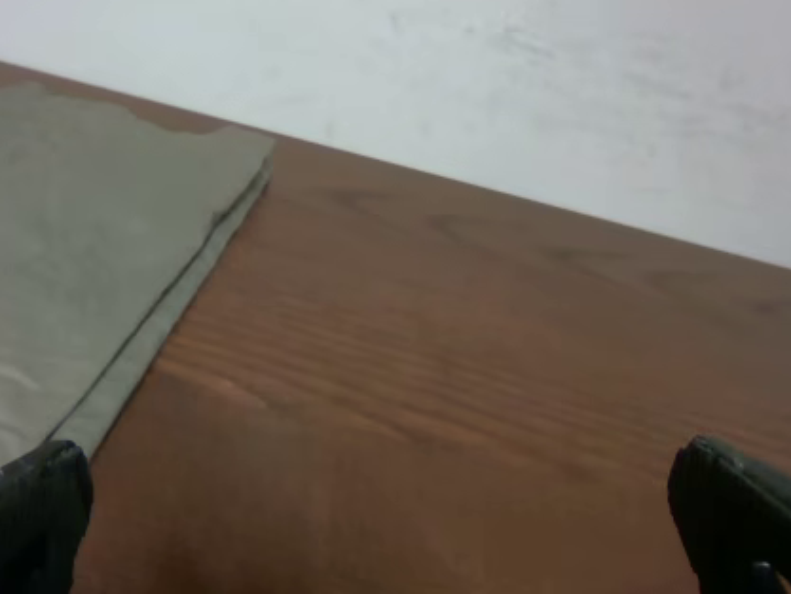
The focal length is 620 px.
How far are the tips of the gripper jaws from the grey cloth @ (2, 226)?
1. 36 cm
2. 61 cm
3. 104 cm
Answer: 1. 36 cm
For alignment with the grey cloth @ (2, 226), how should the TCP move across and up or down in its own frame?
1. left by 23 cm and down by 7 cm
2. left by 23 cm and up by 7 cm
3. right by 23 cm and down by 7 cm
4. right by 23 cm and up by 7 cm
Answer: 1. left by 23 cm and down by 7 cm
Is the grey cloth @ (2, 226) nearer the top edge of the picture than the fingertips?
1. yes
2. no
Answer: 1. yes
